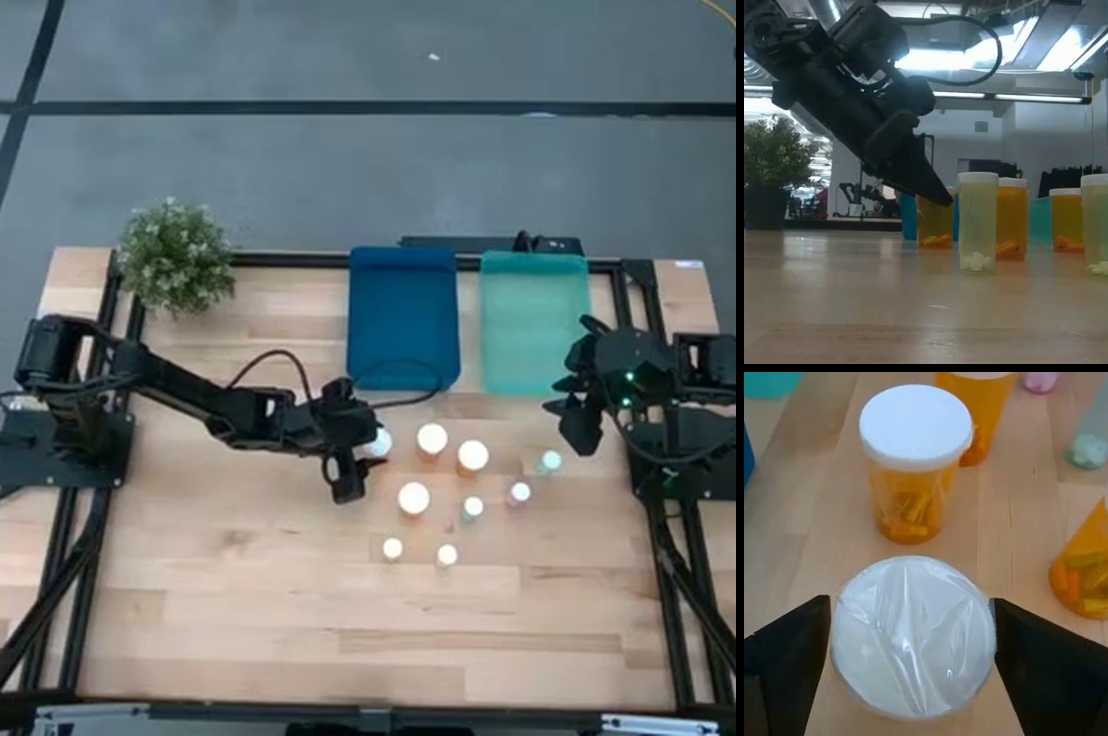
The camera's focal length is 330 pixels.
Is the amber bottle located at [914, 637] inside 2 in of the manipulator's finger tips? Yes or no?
Yes
